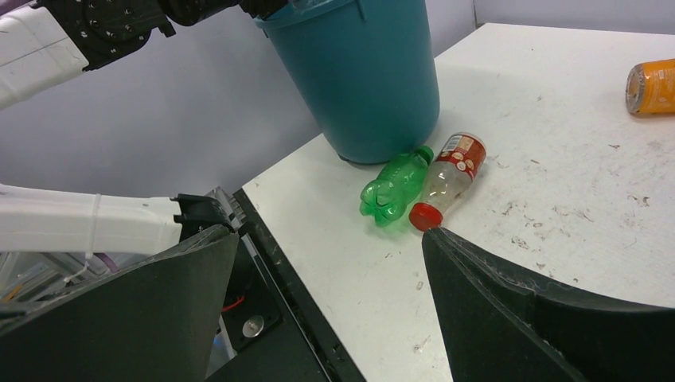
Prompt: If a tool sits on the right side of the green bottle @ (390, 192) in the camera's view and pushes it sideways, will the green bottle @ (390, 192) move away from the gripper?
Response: no

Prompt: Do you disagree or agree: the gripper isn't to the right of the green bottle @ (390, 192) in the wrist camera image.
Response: agree

